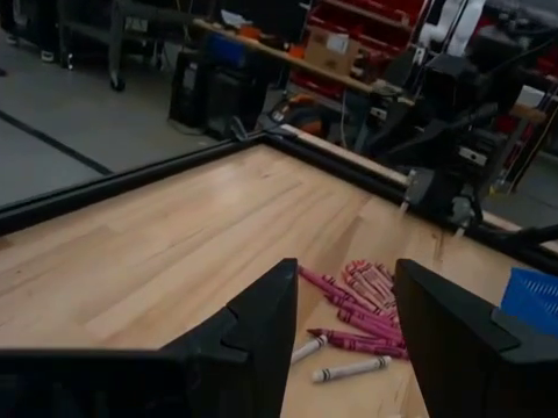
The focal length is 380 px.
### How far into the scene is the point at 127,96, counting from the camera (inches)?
131.1 in.

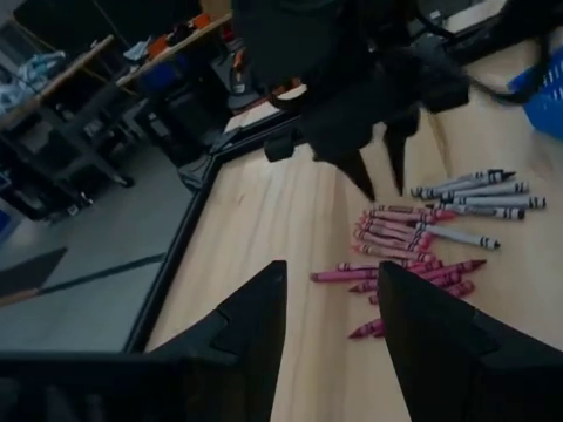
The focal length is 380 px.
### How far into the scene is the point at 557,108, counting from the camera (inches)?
12.7 in.

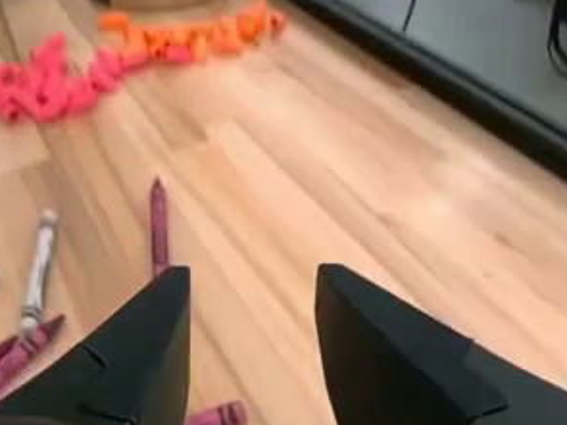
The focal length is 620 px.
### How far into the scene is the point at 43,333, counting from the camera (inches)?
10.6 in.

